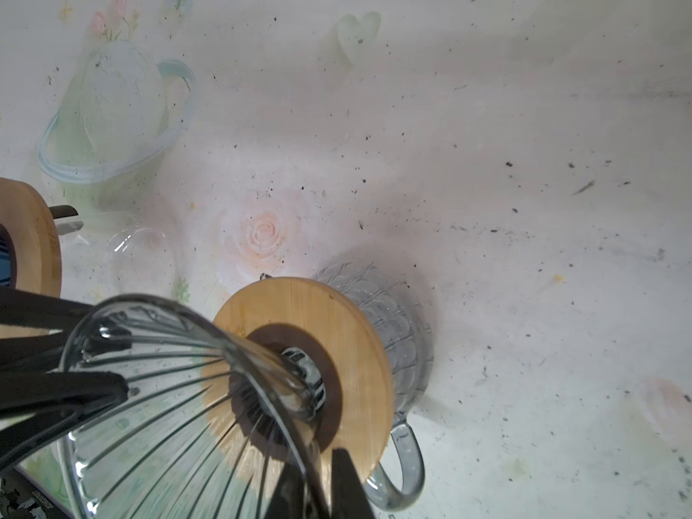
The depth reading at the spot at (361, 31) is 25 centimeters.
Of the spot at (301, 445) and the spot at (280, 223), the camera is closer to the spot at (301, 445).
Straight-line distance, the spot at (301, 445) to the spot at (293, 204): 21 centimeters.
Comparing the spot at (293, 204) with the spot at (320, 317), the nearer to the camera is the spot at (320, 317).
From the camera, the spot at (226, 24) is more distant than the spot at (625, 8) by 9 centimeters.
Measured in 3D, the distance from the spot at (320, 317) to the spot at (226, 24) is 29 centimeters.
